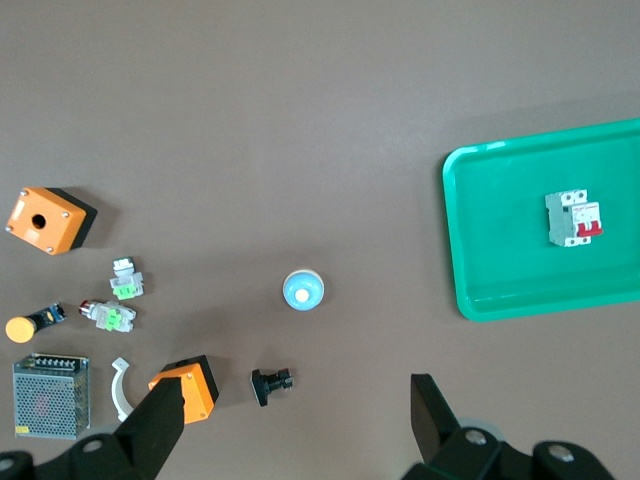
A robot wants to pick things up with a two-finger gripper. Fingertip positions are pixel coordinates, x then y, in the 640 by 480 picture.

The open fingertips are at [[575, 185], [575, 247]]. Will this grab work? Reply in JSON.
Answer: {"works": true}

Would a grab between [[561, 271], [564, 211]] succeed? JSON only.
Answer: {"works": false, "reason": "finger_hits_object"}

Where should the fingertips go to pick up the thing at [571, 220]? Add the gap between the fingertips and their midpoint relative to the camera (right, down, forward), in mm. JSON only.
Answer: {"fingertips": [[546, 232], [600, 199]], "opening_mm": 86, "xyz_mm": [357, -36, 546]}

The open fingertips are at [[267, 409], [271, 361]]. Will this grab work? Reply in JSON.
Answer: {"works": true}

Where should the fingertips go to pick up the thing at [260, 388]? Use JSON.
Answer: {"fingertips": [[262, 360], [274, 407]]}

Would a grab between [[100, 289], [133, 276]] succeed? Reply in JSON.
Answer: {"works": false, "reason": "finger_hits_object"}

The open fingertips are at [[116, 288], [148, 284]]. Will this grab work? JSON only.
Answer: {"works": true}

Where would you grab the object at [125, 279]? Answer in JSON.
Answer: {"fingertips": [[107, 276], [152, 275]]}

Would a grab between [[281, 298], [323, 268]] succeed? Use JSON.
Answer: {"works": true}

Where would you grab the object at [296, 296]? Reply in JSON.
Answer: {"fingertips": [[279, 280], [328, 294]]}

